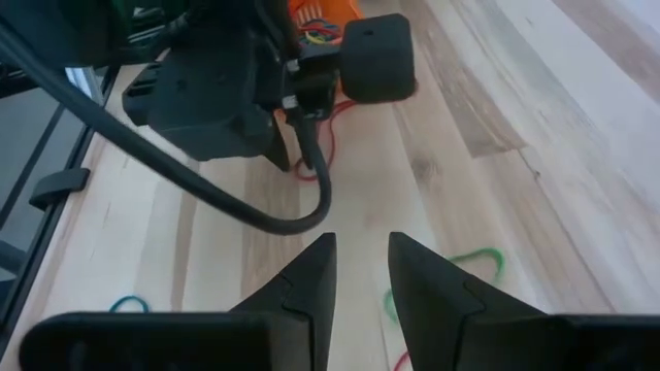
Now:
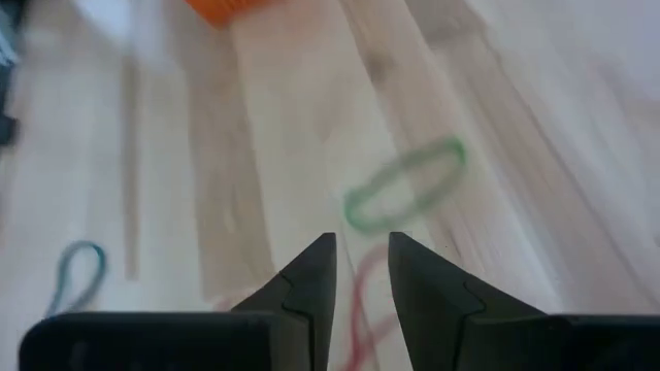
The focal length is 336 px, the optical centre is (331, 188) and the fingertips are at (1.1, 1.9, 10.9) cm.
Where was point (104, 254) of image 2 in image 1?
[148, 307]
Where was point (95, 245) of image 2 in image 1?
[141, 300]
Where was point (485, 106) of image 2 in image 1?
[523, 217]
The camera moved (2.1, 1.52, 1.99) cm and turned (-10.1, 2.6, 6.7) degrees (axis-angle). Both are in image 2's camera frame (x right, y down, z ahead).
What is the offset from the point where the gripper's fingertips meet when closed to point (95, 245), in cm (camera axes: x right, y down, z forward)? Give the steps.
Match in image 1: (141, 300)
Lens distortion: small
Without the rotation = (141, 300) rotated by (10.1, -2.6, -6.7) degrees = (141, 261)
Shift in x = 141 − 95 = 46 px
Pixels from centre = 141 − 331 = -190 px
Depth = (focal length × move right − pixels from centre × move ahead) ÷ shift = (336 × 2.1 − (-190) × 1.99) ÷ 46 = (705.6 − (-378.1)) ÷ 46 = 1083.7 ÷ 46 = 23.6 cm
Right of the camera ≈ -16.9 cm
Down from the camera ≈ 4.1 cm
Offset = (right, down, depth) − fingertips = (-16.9, 4.1, 23.6) − (1.1, 1.9, 10.9) = (-18.0, 2.2, 12.7) cm
Is that point where the fingertips would close? no
